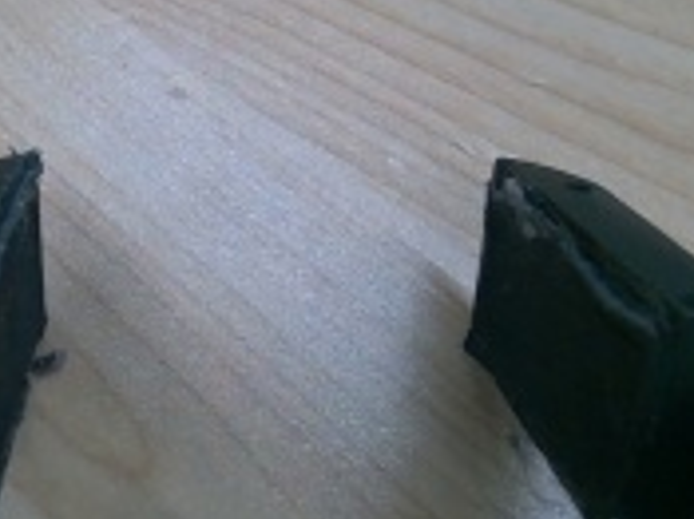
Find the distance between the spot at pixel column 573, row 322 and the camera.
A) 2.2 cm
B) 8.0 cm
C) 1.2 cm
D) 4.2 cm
B) 8.0 cm
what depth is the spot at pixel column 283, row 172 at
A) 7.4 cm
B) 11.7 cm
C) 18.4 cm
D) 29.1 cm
B) 11.7 cm
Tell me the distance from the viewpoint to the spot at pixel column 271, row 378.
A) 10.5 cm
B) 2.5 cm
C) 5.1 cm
A) 10.5 cm
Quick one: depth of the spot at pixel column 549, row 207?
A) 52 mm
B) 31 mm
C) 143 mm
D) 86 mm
D) 86 mm
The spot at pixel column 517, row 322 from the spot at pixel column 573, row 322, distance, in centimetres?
1.0 cm
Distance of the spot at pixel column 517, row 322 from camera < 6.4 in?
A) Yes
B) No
A) Yes
